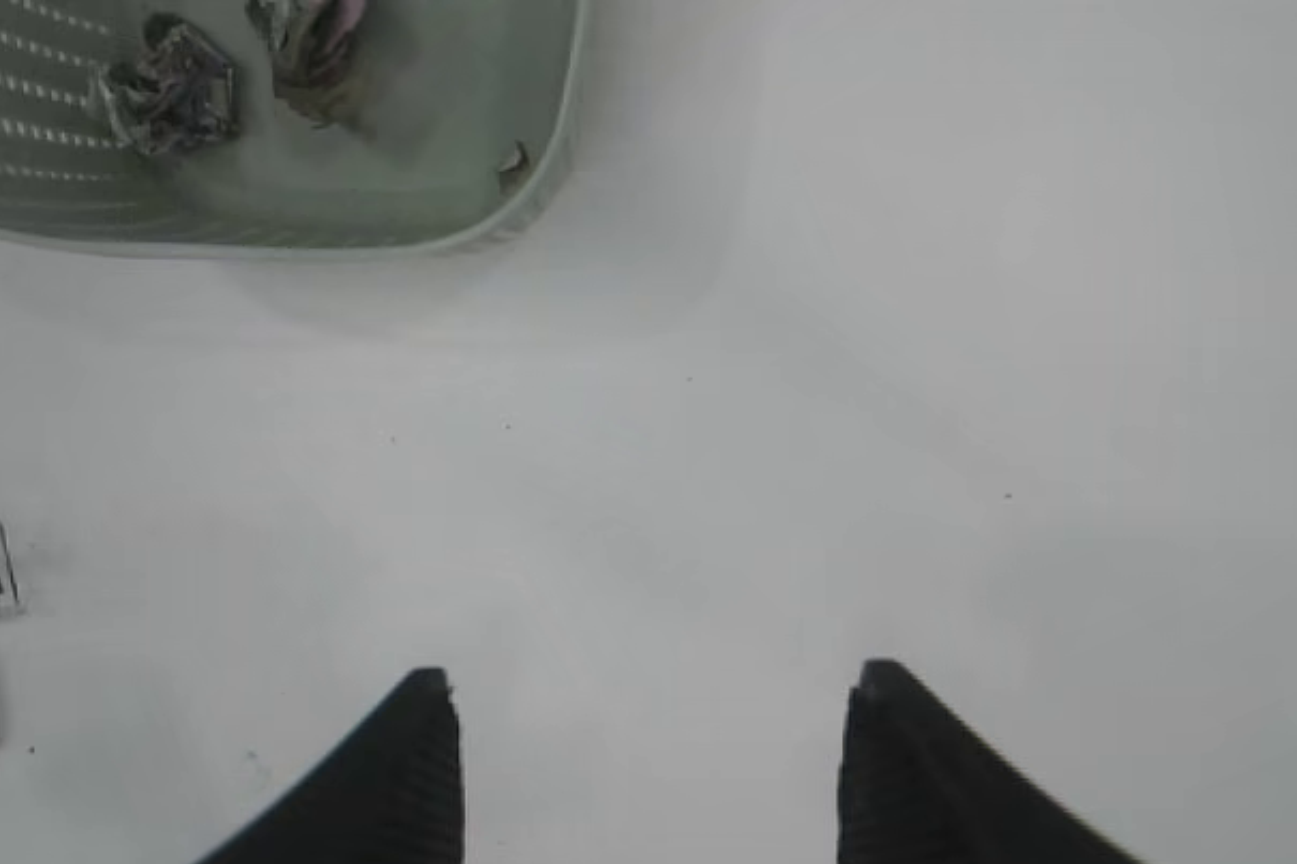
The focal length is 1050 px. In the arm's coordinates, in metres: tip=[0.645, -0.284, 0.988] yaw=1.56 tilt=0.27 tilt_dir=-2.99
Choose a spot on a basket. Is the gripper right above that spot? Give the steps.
Basket: pixel (476, 73)
Spot straight below the gripper: (661, 452)
Offset right in the picture ≈ -0.053 m
Offset up in the picture ≈ 0.108 m
Picture right, in the arm's axes = (cos(yaw), sin(yaw)) = (cos(1.56), sin(1.56)) = (0.011, 1.000)
Picture up, in the arm's axes = (-sin(yaw), cos(yaw)) = (-1.000, 0.011)
Move = offset right · picture right + offset up · picture up = -0.053 · (0.011, 1.000) + 0.108 · (-1.000, 0.011) = (-0.109, -0.052) m
Goal = tip + move = (0.645, -0.284) + (-0.109, -0.052) = (0.536, -0.336) m
Length of the move = √((-0.109)² + (-0.052)²) = 0.121 m
Lined up (within 0.02 m)? 0.121 ≥ 0.02, so no
